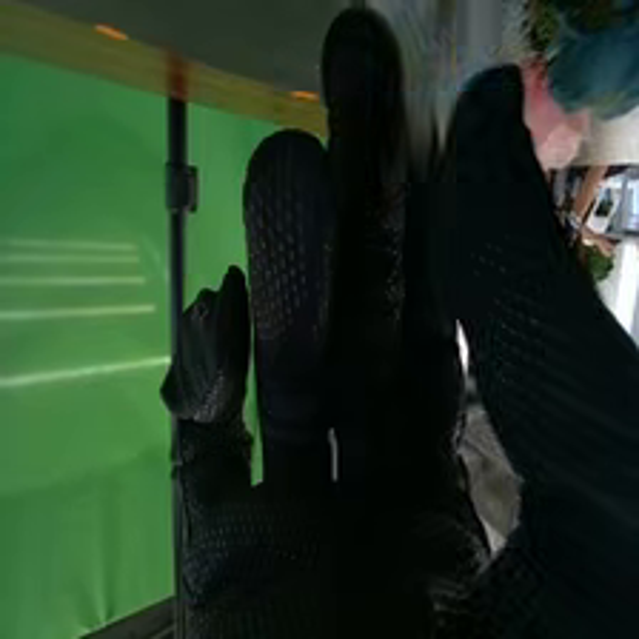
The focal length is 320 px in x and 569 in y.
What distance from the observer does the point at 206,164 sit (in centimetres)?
113.4

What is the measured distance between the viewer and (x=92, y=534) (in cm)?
109.8

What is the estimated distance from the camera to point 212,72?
262 mm

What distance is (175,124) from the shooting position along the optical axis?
0.356m

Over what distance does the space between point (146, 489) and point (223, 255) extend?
0.564 metres

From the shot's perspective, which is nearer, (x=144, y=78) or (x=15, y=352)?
(x=144, y=78)

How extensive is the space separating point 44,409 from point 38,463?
0.099m

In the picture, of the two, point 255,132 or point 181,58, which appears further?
point 255,132

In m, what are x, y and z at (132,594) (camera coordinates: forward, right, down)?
(1.194, -0.710, 0.584)

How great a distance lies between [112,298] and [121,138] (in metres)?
0.289

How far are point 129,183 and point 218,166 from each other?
0.284m

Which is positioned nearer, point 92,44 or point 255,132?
point 92,44

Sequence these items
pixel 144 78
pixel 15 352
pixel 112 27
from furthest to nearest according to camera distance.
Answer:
pixel 15 352, pixel 144 78, pixel 112 27

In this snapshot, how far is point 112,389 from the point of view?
1077 mm

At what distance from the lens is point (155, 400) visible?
1.166 metres

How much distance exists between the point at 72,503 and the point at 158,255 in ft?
1.752

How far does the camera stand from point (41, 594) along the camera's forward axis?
1.029 meters

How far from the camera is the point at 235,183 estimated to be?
3.944ft

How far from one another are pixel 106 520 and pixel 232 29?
125.6cm

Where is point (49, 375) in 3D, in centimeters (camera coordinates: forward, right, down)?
(96.7, -82.6, 9.9)

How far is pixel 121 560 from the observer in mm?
1160

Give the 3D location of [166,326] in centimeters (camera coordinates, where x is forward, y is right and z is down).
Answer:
(115.5, -56.0, 1.9)

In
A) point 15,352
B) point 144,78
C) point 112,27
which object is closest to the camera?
point 112,27
